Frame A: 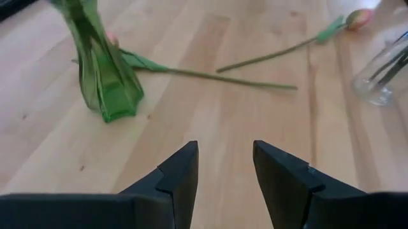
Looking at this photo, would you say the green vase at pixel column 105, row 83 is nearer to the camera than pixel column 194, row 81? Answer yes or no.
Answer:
Yes.
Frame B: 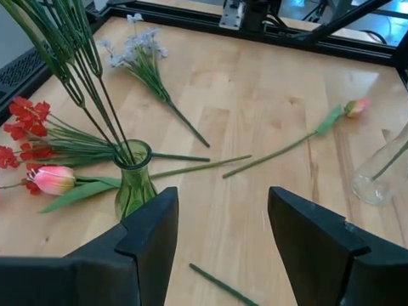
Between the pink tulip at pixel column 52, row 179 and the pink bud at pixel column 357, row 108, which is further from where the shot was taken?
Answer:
pink bud
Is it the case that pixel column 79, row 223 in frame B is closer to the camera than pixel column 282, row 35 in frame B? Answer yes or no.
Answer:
Yes.
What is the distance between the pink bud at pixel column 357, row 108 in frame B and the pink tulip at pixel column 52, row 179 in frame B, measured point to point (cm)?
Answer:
52.0
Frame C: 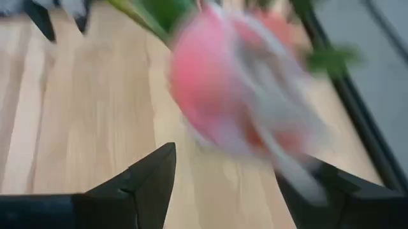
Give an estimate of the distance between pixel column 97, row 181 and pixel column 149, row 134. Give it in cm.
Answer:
10.2
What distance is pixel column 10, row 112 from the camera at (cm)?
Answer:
35.4
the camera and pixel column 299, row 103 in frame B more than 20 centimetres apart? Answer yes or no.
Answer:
Yes.
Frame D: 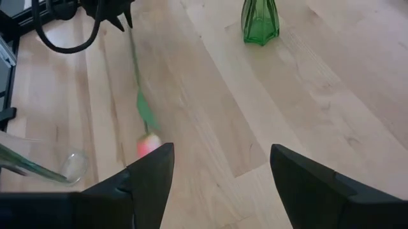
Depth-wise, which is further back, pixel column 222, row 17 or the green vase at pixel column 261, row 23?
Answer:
pixel column 222, row 17
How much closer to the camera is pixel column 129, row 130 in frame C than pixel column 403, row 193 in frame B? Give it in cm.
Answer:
9.1
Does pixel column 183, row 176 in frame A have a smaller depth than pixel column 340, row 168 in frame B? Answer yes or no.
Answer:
Yes.
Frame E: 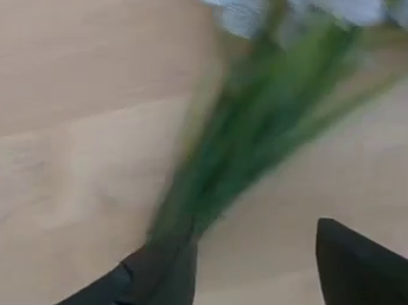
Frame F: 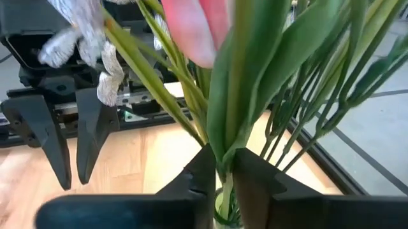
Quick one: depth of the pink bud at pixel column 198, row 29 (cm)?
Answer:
9.4
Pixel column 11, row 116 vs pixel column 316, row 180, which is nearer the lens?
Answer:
pixel column 11, row 116
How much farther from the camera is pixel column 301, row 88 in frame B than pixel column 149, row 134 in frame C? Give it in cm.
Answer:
25.7
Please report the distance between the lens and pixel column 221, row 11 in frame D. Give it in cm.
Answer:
40.4
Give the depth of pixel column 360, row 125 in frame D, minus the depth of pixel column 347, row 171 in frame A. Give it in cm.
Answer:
4.8
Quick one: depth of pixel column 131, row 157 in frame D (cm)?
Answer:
32.5
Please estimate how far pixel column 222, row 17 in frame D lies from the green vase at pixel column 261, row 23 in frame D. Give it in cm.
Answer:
10.0
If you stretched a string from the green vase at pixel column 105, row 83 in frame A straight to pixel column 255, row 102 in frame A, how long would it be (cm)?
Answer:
17.5
